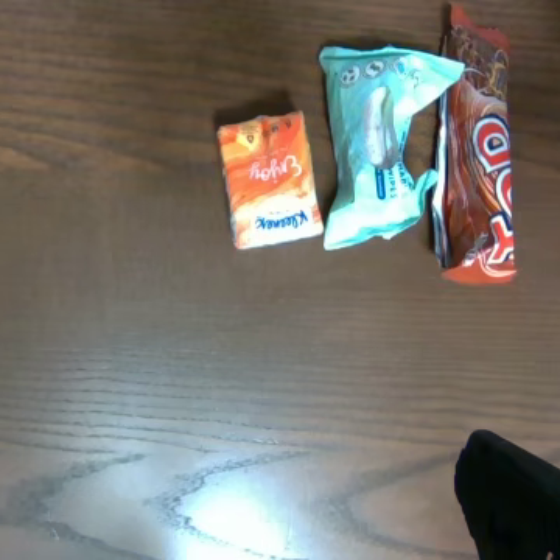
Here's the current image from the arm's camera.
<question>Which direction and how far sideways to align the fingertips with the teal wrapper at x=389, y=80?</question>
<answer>About 98 millimetres right.</answer>
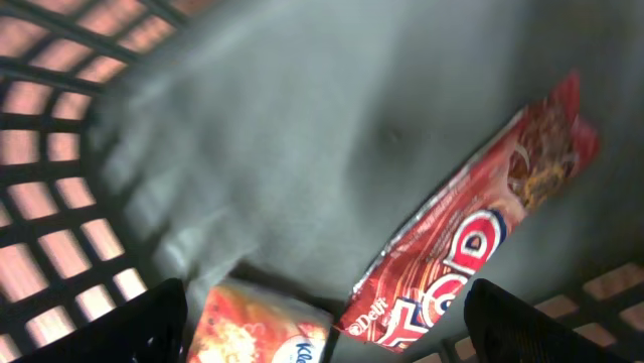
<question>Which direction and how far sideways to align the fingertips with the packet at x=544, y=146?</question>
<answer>About 107 millimetres right.</answer>
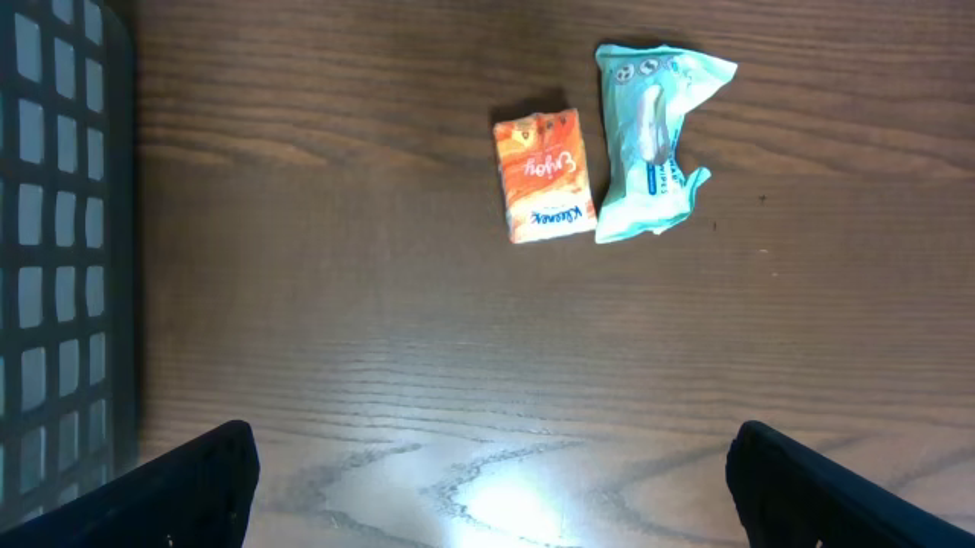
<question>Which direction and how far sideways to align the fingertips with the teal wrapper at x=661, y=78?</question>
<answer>About 98 millimetres right.</answer>
